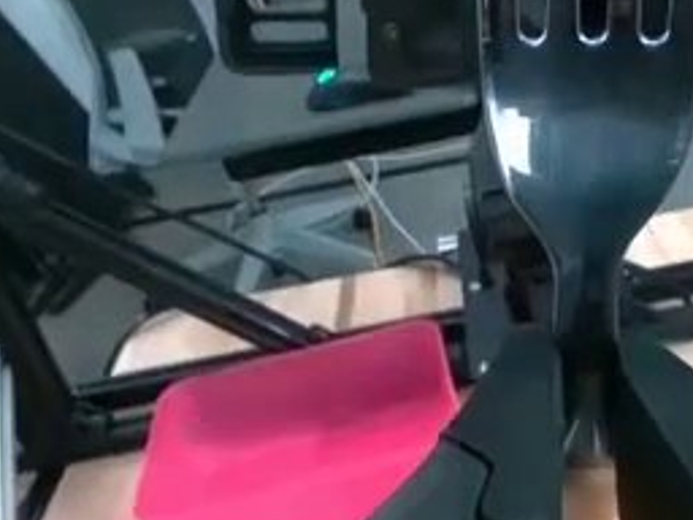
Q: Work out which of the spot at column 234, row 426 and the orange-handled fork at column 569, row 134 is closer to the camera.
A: The orange-handled fork at column 569, row 134.
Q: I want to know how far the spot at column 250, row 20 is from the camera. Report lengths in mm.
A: Around 263 mm.
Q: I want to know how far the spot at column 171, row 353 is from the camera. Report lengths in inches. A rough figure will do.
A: Around 30 in.
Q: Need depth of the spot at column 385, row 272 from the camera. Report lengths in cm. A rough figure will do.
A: Around 79 cm.
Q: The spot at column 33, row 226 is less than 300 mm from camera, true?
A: No.
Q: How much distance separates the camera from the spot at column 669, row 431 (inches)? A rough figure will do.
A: Around 3 in.
